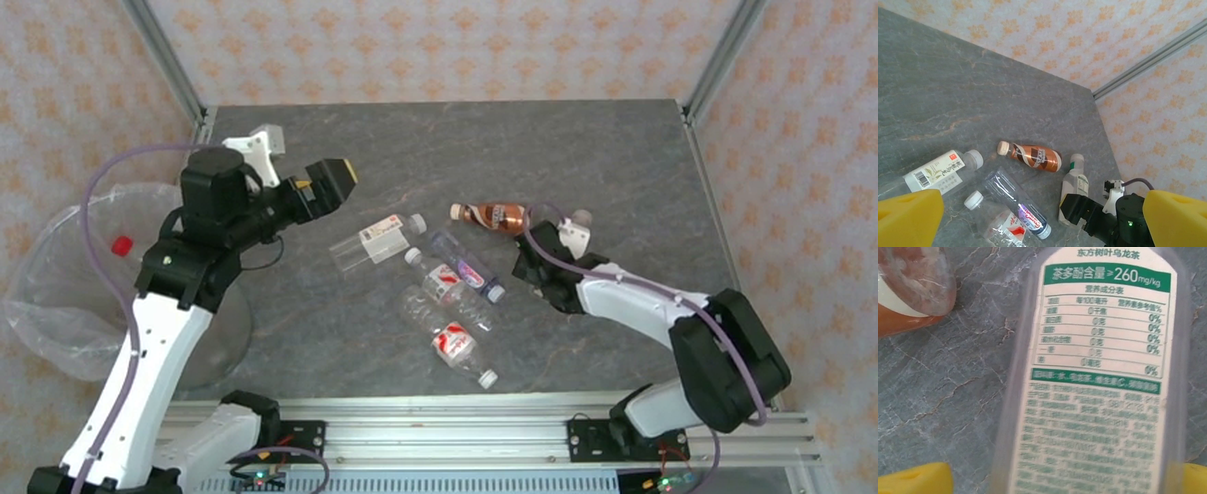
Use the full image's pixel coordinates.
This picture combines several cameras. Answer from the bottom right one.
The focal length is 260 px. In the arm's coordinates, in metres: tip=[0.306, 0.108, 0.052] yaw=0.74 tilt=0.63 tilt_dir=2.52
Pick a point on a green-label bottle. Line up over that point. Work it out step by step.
Green-label bottle: pixel (1099, 373)
Where the gripper would land: (1063, 475)
Offset right in the image ≈ 0.015 m
Offset up in the image ≈ 0.033 m
Image right, in the arm's axes = (cos(yaw), sin(yaw)) = (cos(0.74), sin(0.74)) = (0.738, 0.674)
Image up, in the arm's axes = (-sin(yaw), cos(yaw)) = (-0.674, 0.738)
Move = offset right * image right + offset up * image up = 0.015 * (0.738, 0.674) + 0.033 * (-0.674, 0.738) = (-0.011, 0.034) m
Target = tip + move = (0.306, 0.108) + (-0.011, 0.034) = (0.295, 0.142) m
Distance to move = sqrt((-0.011)^2 + 0.034^2) = 0.036 m
Lined up before moving (within 0.02 m)? 0.036 >= 0.02, so no
